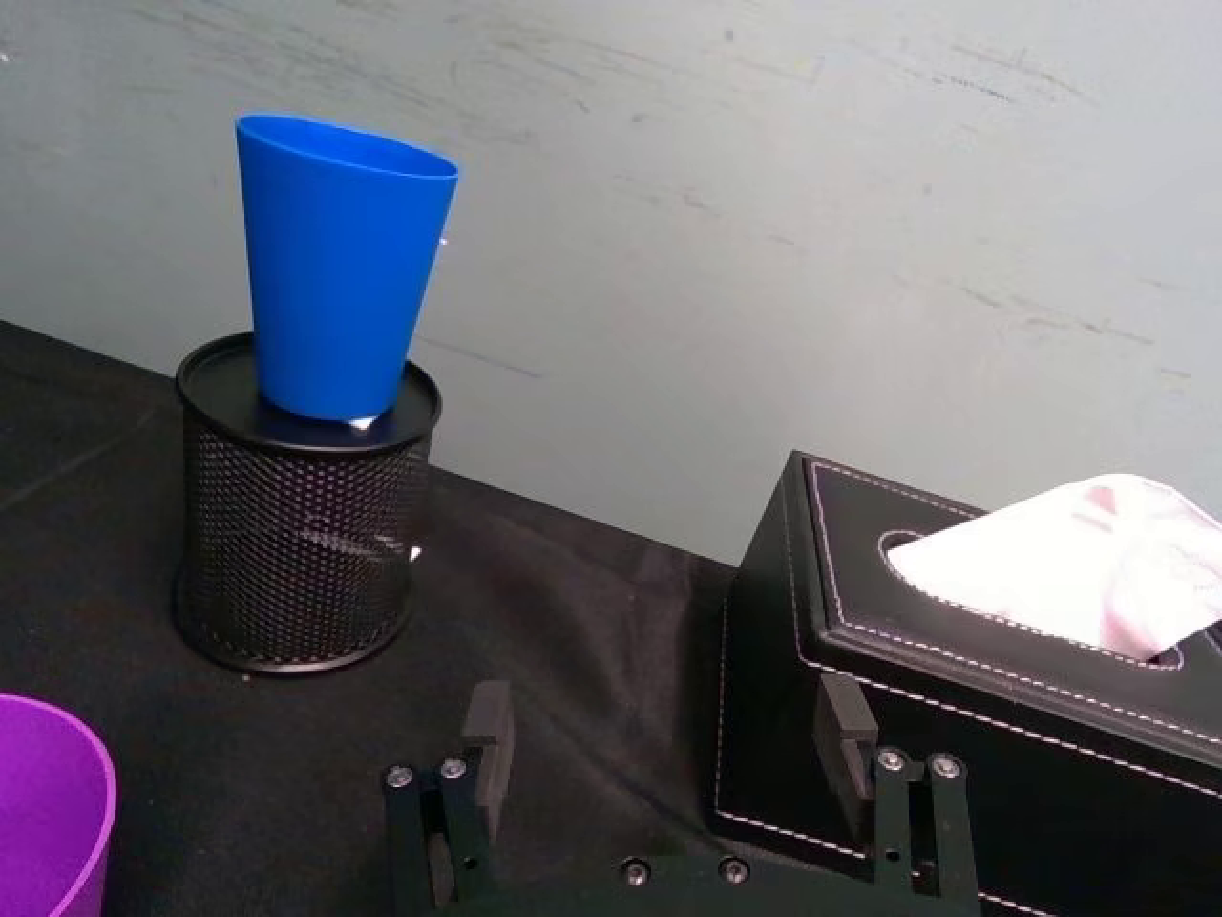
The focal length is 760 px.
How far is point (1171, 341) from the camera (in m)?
0.55
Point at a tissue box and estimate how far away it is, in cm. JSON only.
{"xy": [955, 669], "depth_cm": 22.2}
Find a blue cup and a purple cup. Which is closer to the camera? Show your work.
Blue cup: pixel (344, 266), depth ~ 20.9 cm
Purple cup: pixel (46, 830), depth ~ 15.9 cm
Comparison: 15.9 < 20.9
Closer to the camera: purple cup
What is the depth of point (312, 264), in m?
0.21
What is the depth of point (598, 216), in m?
0.59
